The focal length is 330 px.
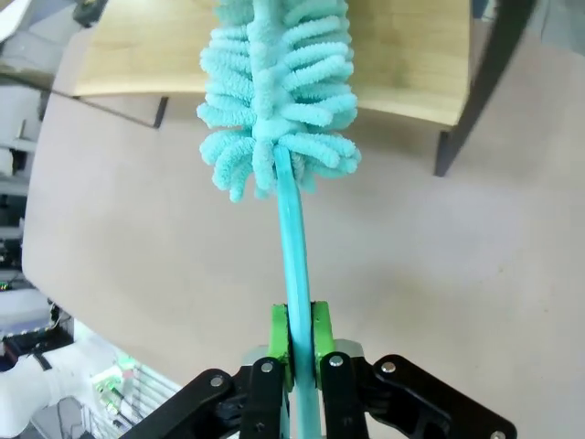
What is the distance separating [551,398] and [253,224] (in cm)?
39.7

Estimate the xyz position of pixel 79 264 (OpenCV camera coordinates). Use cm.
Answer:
(-37.6, 6.3, 52.6)

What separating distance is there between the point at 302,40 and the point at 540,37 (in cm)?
30.7

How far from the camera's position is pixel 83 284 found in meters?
0.524

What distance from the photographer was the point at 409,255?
1.029ft

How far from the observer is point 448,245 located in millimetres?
297

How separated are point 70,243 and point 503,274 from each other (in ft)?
2.186

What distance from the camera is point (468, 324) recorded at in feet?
0.938

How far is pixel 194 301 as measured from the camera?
1.396ft

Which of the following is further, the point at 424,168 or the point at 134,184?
the point at 134,184

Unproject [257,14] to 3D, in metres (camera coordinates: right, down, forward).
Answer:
(-0.014, -0.104, 0.138)

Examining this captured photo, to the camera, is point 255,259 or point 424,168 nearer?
point 424,168

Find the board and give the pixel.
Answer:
[411, 56]

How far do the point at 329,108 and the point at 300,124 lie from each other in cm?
1.5

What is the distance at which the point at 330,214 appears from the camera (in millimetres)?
352

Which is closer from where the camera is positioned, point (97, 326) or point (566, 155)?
point (566, 155)

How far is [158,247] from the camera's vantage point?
17.63 inches

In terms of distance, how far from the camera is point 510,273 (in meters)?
0.269
